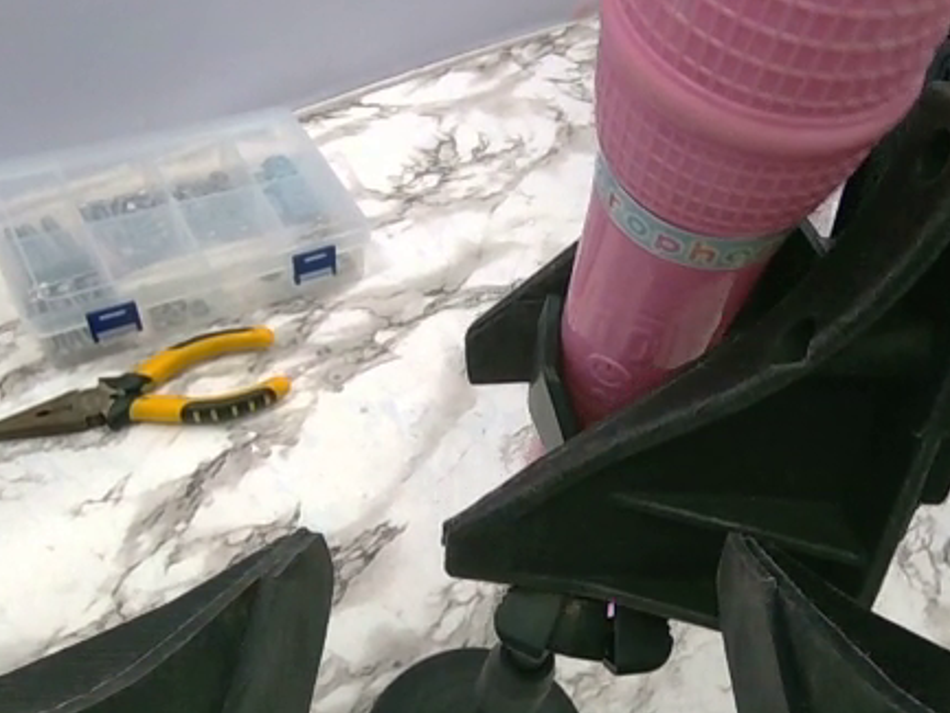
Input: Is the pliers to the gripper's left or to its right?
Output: left
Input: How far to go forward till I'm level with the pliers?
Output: 23.9 cm
